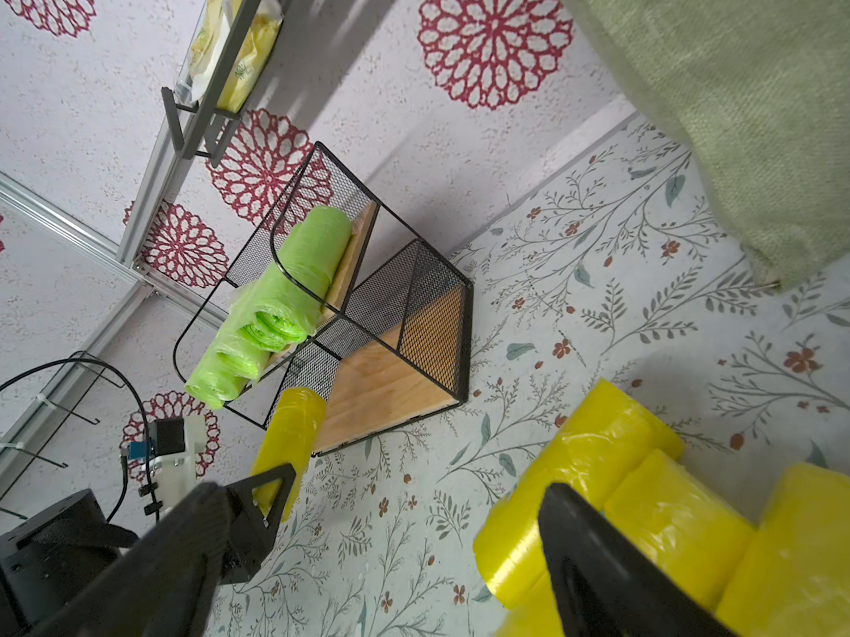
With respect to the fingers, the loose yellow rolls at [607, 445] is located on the right.
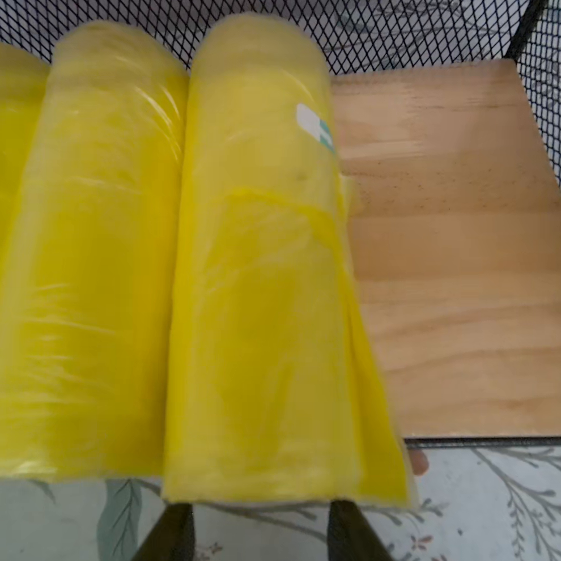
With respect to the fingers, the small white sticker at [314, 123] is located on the right.
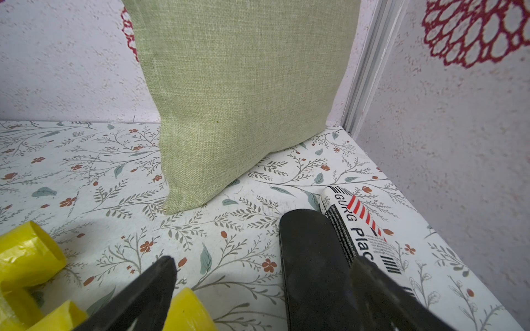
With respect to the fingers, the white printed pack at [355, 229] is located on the right.
